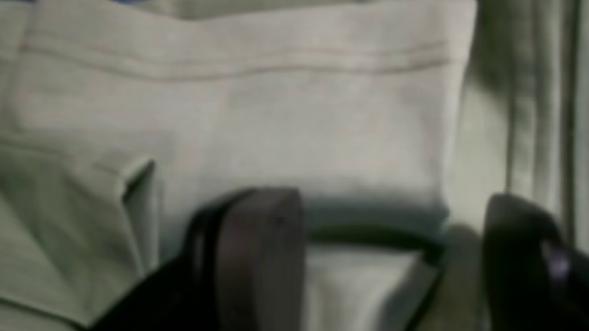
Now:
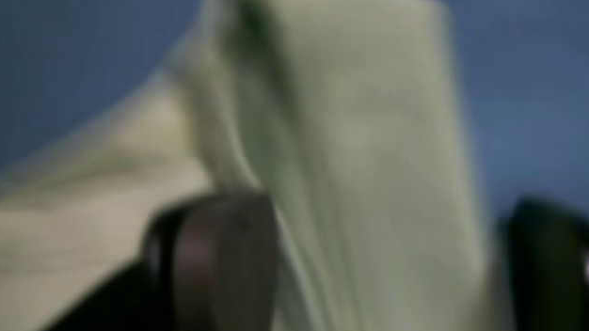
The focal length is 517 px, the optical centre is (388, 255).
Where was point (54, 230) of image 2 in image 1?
[278, 45]
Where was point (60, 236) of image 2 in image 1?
[285, 52]
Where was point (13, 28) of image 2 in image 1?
out of view
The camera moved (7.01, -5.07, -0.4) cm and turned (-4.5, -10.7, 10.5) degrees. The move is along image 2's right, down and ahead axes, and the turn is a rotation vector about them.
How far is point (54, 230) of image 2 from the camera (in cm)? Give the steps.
In image 1: (278, 45)
Lens distortion: small
Without the rotation = (278, 45) rotated by (4.5, 10.7, -10.5) degrees = (334, 18)
Shift in x = 334 − 54 = 280 px
Pixels from centre = 334 − 388 = -54 px
Depth = (focal length × move right − pixels from centre × move ahead) ÷ shift = (517 × 7.01 − (-54) × (-0.4)) ÷ 280 = (3624.17 − 21.6) ÷ 280 = 3602.57 ÷ 280 = 12.9 cm
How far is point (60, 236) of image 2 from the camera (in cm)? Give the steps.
In image 1: (285, 52)
Lens distortion: small
Without the rotation = (285, 52) rotated by (4.5, 10.7, -10.5) degrees = (342, 24)
Shift in x = 342 − 60 = 282 px
Pixels from centre = 342 − 388 = -46 px
Depth = (focal length × move right − pixels from centre × move ahead) ÷ shift = (517 × 7.01 − (-46) × (-0.4)) ÷ 282 = (3624.17 − 18.4) ÷ 282 = 3605.77 ÷ 282 = 12.8 cm
